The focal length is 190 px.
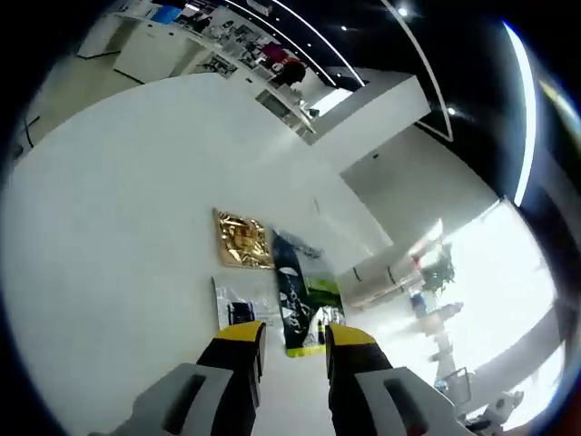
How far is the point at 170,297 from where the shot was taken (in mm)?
107

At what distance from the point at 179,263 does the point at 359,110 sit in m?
2.672

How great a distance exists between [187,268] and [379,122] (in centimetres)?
283.9

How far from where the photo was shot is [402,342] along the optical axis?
1.410 ft

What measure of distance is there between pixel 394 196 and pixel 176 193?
3003 mm

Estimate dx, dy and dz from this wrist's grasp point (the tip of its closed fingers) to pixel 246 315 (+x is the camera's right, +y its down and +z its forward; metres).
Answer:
(-0.041, 0.016, 0.025)

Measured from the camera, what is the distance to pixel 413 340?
1.813ft

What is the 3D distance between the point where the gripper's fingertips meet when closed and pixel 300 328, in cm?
7.7

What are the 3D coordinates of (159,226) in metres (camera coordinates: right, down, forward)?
(-0.112, -0.009, 0.127)

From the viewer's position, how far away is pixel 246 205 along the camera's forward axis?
235mm

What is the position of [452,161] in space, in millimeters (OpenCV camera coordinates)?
(2440, -1199, 2104)

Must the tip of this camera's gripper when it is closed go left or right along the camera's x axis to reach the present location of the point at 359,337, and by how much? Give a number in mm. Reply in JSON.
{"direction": "right", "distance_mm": 35}

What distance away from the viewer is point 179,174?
169 millimetres

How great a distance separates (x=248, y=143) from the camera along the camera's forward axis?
13.79 inches

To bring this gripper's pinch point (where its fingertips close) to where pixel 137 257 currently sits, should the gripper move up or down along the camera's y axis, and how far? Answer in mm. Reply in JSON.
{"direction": "up", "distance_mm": 36}

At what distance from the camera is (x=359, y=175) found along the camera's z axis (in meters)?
3.183

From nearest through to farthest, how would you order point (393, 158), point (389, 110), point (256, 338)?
1. point (256, 338)
2. point (389, 110)
3. point (393, 158)

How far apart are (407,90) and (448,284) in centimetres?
251.4

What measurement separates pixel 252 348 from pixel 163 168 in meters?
0.188

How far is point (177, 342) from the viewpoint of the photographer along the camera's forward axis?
0.305 ft

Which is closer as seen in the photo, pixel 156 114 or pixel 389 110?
pixel 156 114

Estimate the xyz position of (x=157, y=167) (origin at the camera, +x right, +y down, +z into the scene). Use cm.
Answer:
(-14.3, -7.2, 14.9)

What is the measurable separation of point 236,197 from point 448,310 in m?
1.064

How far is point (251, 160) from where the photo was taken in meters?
0.317

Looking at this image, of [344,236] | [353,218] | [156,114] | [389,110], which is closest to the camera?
[156,114]

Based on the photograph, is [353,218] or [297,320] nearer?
[297,320]

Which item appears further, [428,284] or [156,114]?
[428,284]
